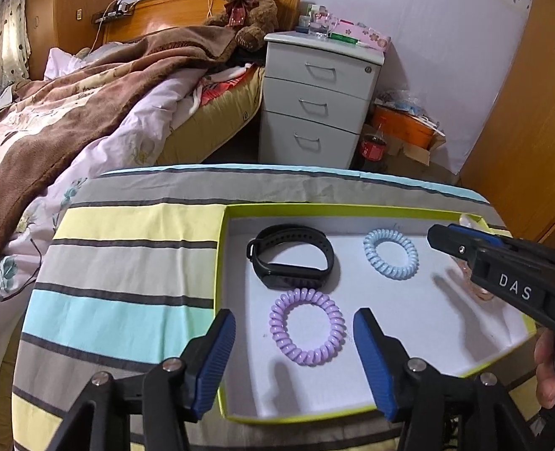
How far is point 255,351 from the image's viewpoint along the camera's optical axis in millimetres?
154

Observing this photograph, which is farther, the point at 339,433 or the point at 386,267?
the point at 386,267

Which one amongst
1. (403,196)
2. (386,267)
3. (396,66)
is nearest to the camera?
(386,267)

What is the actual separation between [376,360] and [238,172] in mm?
238

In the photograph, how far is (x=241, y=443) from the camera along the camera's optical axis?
113 mm

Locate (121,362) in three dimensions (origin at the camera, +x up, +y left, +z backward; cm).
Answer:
(-9.1, 11.0, -13.7)

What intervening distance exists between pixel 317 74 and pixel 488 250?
854mm

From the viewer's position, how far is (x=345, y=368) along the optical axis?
0.490ft

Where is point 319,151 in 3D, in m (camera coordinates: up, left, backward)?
(0.294, -0.162, -0.986)

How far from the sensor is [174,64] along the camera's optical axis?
0.579 metres

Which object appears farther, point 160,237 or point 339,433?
point 160,237

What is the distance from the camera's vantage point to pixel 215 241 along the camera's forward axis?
0.697 ft

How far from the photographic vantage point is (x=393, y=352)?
78 mm

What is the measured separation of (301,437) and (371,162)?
3.509ft

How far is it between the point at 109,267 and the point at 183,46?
89.7 cm

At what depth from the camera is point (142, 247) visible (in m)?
0.202

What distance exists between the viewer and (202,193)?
0.251m

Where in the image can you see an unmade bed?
[86,96]
